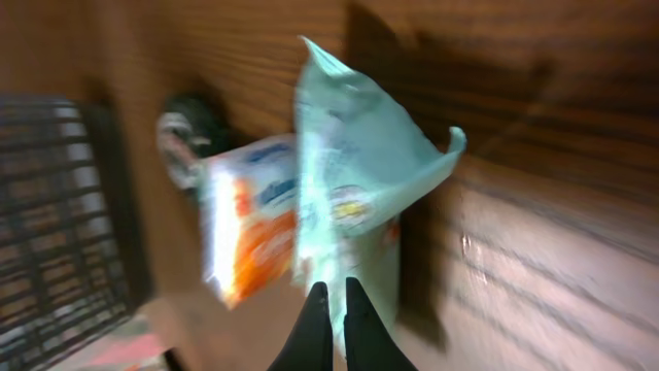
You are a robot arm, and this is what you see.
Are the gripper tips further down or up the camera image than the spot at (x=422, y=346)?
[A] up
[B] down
[A]
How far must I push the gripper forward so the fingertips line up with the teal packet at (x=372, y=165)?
2.2 centimeters.
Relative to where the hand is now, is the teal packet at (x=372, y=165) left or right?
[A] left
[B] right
[B]
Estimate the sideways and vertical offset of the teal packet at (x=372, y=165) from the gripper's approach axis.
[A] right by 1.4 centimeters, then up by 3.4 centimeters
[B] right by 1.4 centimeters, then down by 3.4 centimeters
[A]
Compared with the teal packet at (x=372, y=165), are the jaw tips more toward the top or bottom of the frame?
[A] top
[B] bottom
[B]
